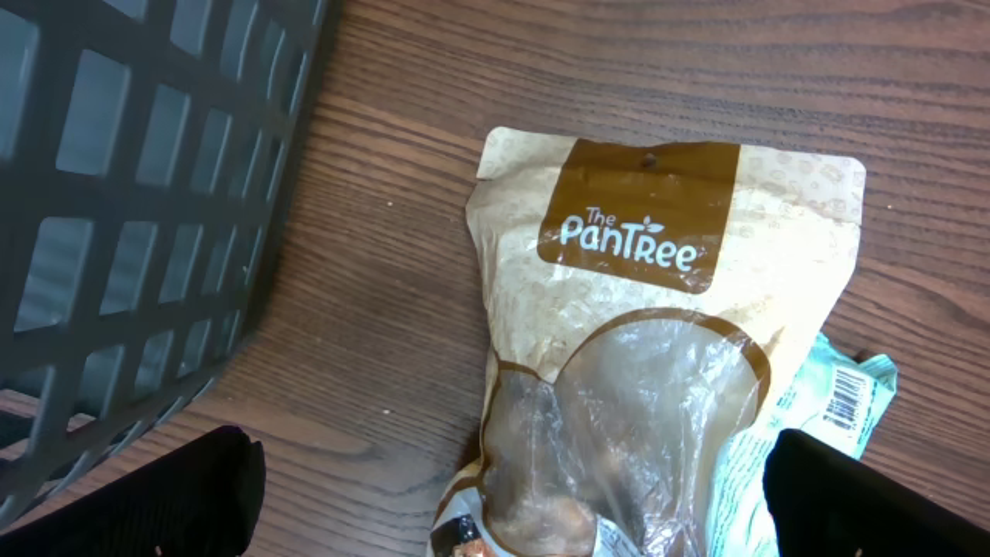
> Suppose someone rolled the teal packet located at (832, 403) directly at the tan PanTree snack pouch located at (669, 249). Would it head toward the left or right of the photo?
left
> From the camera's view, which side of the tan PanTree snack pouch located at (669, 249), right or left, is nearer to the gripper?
left
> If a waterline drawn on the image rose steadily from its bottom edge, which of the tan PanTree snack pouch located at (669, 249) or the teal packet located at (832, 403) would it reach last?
the tan PanTree snack pouch
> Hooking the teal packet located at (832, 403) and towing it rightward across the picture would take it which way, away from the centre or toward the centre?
away from the centre
